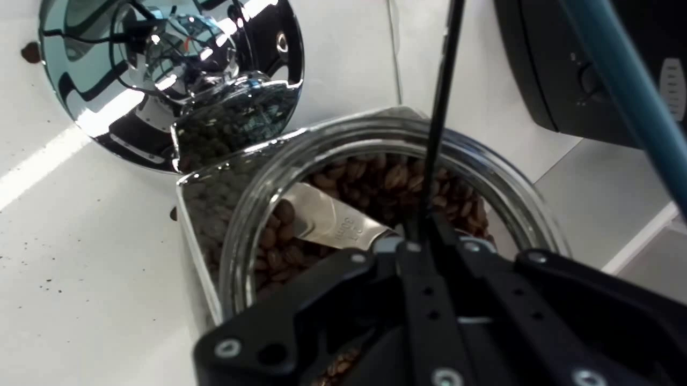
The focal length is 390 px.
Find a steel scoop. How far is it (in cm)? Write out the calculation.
Position in the image: (343, 220)
Edges: (318, 243), (341, 202)
Size in pixels = √((341 − 318)² + (243 − 202)²) = 47 px
True size ≈ 2.0 cm
Depth = focal length × true size ÷ size in pixels = 390 × 2.0 ÷ 47 = 16.6 cm
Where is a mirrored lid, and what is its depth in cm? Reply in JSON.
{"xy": [188, 59], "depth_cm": 20.5}
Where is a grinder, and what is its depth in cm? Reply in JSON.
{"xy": [558, 64], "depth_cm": 27.4}
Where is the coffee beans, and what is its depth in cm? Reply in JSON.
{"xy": [394, 177], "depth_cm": 18.0}
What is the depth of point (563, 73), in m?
0.274
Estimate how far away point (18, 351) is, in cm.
23.4
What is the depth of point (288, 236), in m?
0.164
